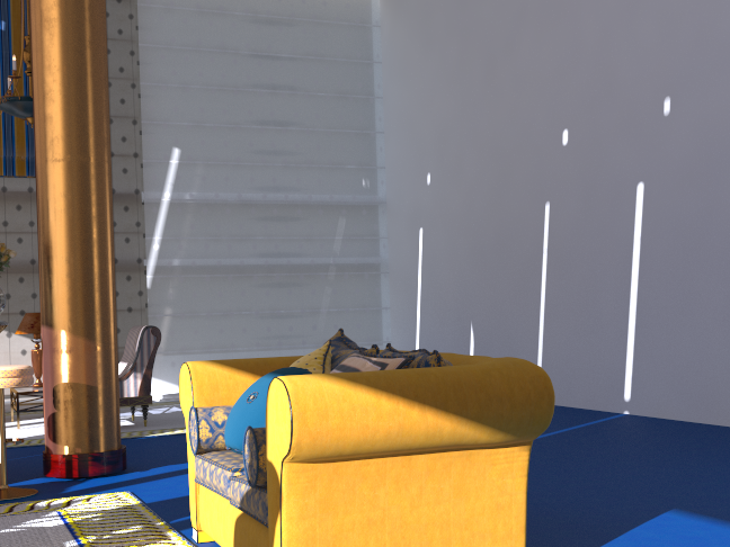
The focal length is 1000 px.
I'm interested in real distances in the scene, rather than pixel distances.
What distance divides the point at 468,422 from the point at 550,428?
532 cm

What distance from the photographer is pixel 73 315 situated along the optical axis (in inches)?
259

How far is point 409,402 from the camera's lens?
3291 millimetres

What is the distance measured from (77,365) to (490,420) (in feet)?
12.9

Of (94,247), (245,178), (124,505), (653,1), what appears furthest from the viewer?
(245,178)

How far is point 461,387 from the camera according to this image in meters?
3.39

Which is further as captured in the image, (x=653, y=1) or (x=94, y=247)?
(x=653, y=1)

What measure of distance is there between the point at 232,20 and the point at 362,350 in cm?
1034

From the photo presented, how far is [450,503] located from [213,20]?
36.3 feet

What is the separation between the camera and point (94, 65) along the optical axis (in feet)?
22.1

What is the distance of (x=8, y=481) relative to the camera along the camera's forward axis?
660 cm

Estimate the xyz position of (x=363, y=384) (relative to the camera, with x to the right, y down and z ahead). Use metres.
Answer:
(-0.01, 0.37, 3.28)

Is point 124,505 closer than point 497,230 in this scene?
Yes

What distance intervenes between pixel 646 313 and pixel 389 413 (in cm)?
637

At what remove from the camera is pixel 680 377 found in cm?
869

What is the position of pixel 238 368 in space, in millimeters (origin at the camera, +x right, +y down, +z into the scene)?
(-597, 449, 4695)

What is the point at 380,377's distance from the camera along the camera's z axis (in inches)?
131

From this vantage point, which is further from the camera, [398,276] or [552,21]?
[398,276]

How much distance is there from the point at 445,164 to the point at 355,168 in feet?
6.23

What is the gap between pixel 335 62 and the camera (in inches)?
556

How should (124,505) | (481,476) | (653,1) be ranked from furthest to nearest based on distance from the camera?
(653,1)
(124,505)
(481,476)

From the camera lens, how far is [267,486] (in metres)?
3.37

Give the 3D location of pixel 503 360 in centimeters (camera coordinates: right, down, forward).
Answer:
(50, 32, 360)
